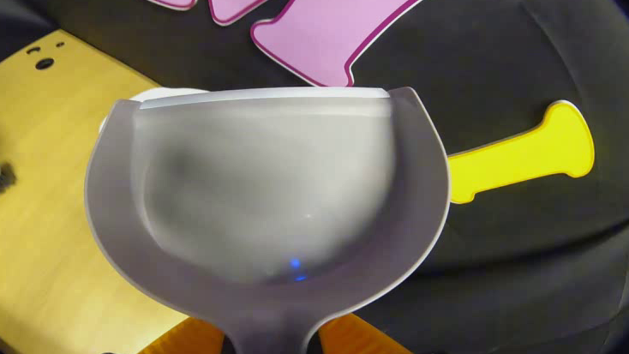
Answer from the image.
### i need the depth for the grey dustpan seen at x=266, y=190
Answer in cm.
15.9

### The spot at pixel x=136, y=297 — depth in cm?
31.2

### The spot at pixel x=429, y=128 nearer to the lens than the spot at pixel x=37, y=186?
yes

